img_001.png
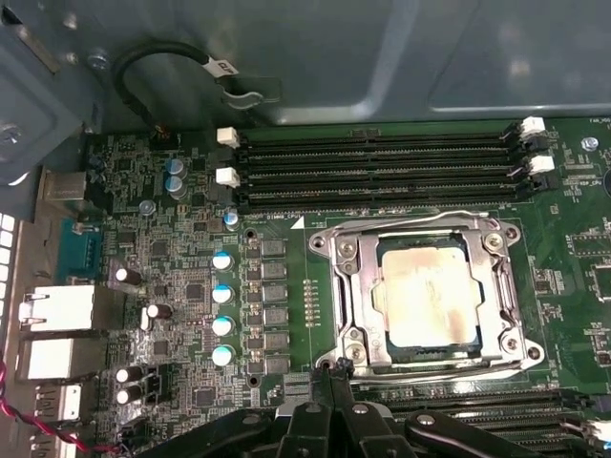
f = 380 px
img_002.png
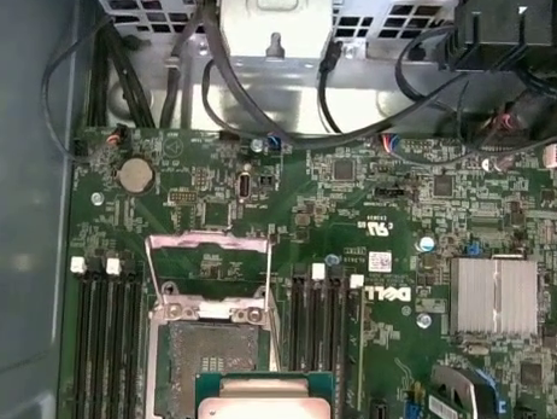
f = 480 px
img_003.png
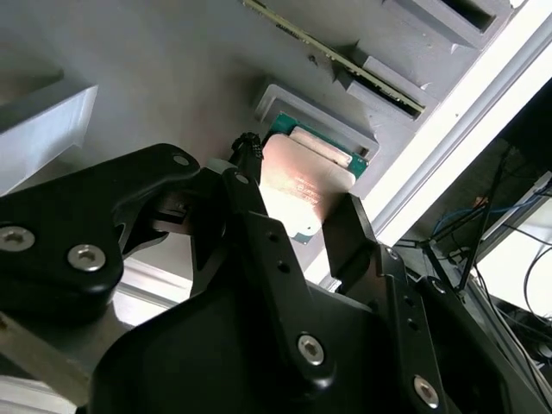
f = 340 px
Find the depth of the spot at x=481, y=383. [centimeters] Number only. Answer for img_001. 16.6
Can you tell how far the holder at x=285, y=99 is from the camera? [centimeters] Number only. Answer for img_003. 14.4
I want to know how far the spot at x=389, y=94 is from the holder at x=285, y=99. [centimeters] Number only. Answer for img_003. 4.2
